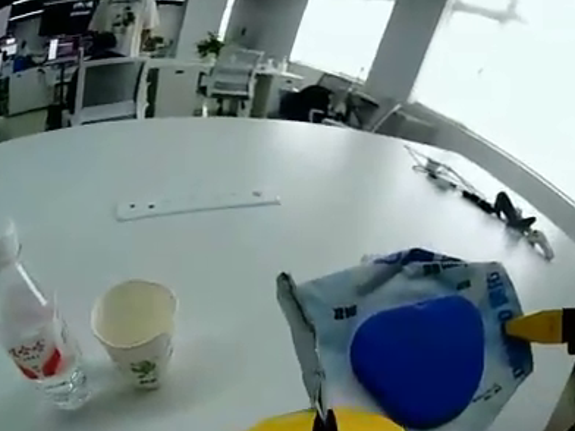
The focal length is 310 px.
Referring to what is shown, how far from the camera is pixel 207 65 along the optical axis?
2.81 meters

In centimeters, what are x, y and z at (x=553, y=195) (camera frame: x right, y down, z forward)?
(176.2, -24.6, 153.2)

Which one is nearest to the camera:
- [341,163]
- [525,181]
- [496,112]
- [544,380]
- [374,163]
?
[544,380]

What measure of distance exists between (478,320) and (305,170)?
24.08 inches

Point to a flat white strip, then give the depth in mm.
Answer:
(197, 203), 516 mm

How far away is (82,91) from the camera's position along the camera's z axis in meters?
1.41

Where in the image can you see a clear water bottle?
[24, 321]

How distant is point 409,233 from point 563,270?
0.69 meters

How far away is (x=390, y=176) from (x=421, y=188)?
102mm

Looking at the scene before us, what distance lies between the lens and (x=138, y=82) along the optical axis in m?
1.62

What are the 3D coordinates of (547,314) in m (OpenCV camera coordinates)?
(0.185, 0.060, 0.155)

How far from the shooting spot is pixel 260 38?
15.030 feet

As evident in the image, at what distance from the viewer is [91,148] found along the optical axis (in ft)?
2.14

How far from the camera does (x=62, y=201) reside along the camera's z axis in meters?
0.45

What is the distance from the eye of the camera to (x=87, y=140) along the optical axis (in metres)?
0.70

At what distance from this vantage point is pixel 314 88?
2523mm

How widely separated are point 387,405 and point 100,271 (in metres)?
0.36

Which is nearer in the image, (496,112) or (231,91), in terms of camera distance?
(496,112)

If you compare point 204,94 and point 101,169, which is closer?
point 101,169

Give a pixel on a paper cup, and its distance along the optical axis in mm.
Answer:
[134, 330], 249 mm

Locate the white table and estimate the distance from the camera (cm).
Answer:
(255, 151), 78.9 cm

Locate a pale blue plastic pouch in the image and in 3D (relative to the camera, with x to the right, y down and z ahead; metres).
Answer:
(417, 356), at (0.068, 0.072, 0.140)
